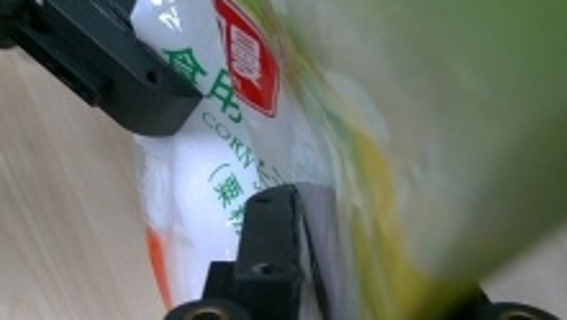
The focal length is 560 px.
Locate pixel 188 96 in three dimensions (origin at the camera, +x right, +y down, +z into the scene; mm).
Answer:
(-23, -15, 135)

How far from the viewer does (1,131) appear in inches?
10.73

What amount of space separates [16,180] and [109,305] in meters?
0.083

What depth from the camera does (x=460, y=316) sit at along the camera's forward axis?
7.5 centimetres

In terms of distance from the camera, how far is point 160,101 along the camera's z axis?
12.9 centimetres

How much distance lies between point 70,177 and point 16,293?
0.056 meters

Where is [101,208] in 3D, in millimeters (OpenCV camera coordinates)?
(-79, 21, 241)

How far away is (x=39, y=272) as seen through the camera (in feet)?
0.739

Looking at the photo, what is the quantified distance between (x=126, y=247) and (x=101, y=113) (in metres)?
0.077

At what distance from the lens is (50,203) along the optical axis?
0.245m

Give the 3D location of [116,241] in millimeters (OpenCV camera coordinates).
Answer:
(-69, 34, 230)

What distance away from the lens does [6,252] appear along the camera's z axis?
0.232 meters

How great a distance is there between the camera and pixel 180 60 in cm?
14.0

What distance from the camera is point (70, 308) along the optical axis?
0.703 feet

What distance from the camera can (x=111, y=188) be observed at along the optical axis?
246 mm
